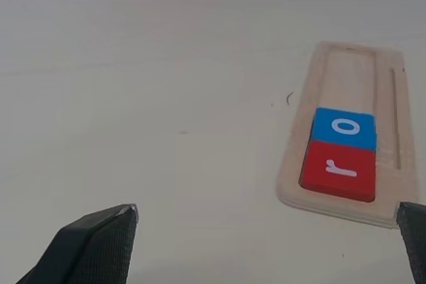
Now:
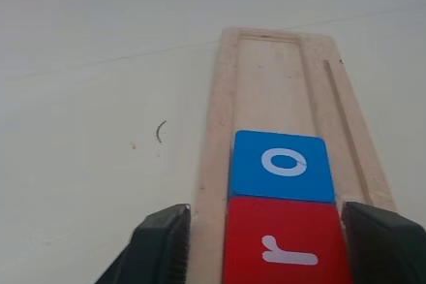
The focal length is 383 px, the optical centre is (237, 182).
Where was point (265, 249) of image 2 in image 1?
[327, 166]
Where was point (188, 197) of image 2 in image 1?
[284, 140]
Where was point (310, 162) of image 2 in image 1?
[362, 128]
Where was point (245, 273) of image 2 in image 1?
[314, 174]
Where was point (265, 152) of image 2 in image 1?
[334, 120]
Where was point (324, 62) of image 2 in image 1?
[391, 70]
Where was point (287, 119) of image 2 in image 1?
[354, 104]
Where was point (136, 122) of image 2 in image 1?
[254, 97]
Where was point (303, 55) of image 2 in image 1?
[375, 64]
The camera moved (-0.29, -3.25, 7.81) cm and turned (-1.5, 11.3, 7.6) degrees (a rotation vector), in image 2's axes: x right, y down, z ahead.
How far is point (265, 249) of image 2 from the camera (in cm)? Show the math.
Match in image 1: (327, 166)
Lens distortion: small
Corrected for the turn = (327, 166) rotated by (1.5, -11.3, -7.6) degrees = (247, 150)
Shift in y = 150 - 249 = -99 px
Pixels from centre = 150 - 182 = -32 px
Depth = (focal length × move down - pixels from centre × move ahead) / shift = (383 × (-3.25) - (-32) × 7.81) / (-99) = (-1244.75 - (-249.92)) / (-99) = -994.83 / (-99) = 10.0 cm
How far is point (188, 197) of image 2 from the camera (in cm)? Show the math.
Match in image 1: (284, 140)
Lens distortion: small
Corrected for the turn = (284, 140) rotated by (1.5, -11.3, -7.6) degrees = (202, 129)
Shift in y = 129 - 197 = -68 px
Pixels from centre = 129 - 182 = -53 px
Depth = (focal length × move down - pixels from centre × move ahead) / shift = (383 × (-3.25) - (-53) × 7.81) / (-68) = (-1244.75 - (-413.93)) / (-68) = -830.82 / (-68) = 12.2 cm
